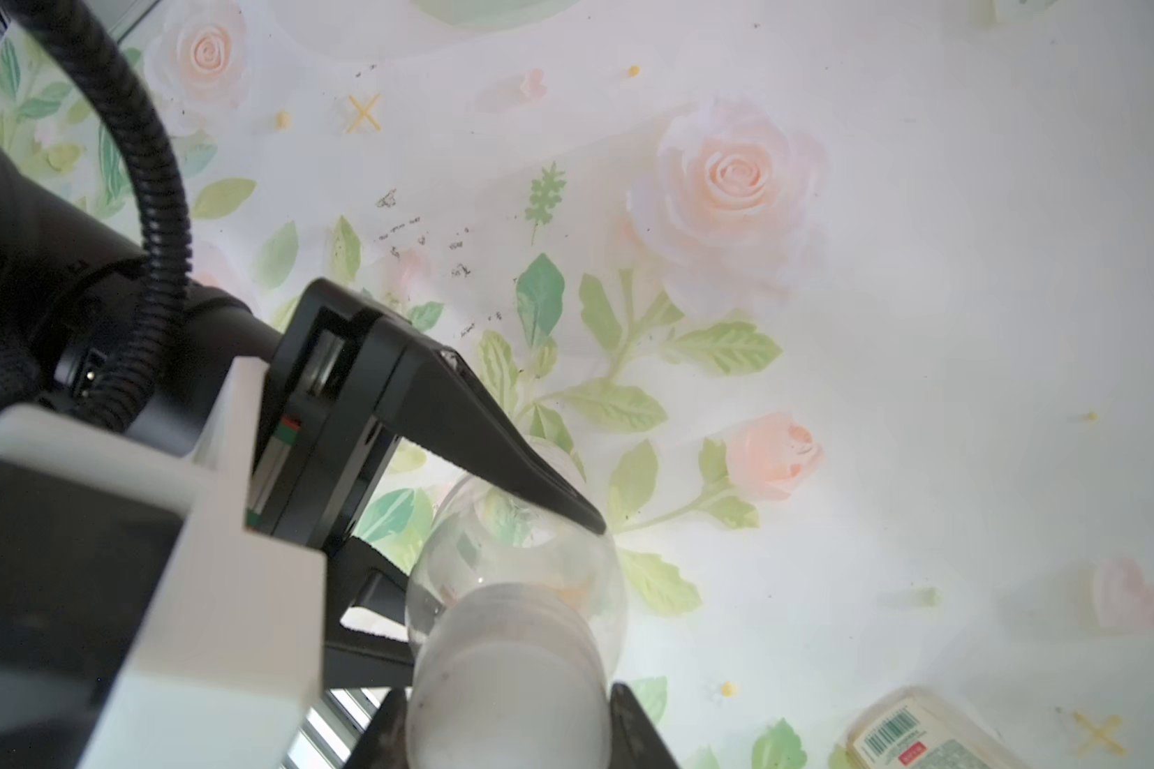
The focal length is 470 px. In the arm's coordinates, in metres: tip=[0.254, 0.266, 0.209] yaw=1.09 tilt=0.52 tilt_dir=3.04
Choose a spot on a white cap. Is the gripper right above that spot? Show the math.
White cap: pixel (507, 710)
Spot straight below the gripper: (510, 705)
Gap right in the image ≈ 0.002 m
Gap up in the image ≈ 0.007 m
Image right, in the arm's axes = (cos(yaw), sin(yaw)) = (cos(1.09), sin(1.09)) = (0.462, 0.887)
Image up, in the arm's axes = (-sin(yaw), cos(yaw)) = (-0.887, 0.462)
Move = gap right × image right + gap up × image up = 0.002 × (0.462, 0.887) + 0.007 × (-0.887, 0.462) = (-0.005, 0.005) m
Goal = tip + move = (0.254, 0.266) + (-0.005, 0.005) = (0.249, 0.271) m
Length of the move = √((-0.005)² + 0.005²) = 0.007 m
Lined up (within 0.02 m)? 0.007 < 0.02, so yes
